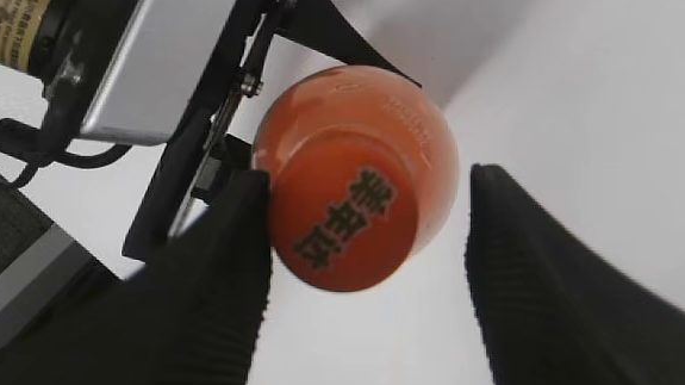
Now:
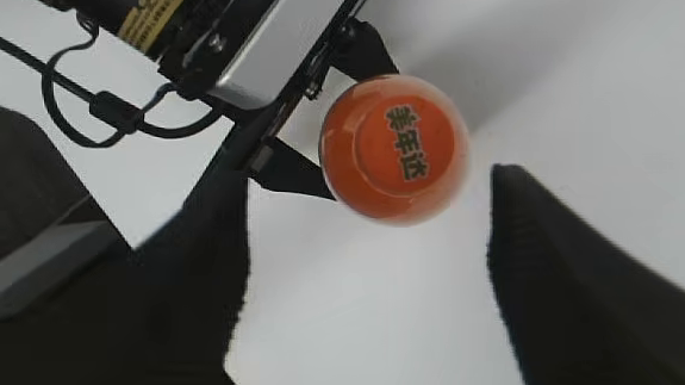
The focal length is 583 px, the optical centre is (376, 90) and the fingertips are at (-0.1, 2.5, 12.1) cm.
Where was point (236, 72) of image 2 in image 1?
[104, 111]
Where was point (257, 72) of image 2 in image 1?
[138, 103]
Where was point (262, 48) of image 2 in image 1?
[135, 70]
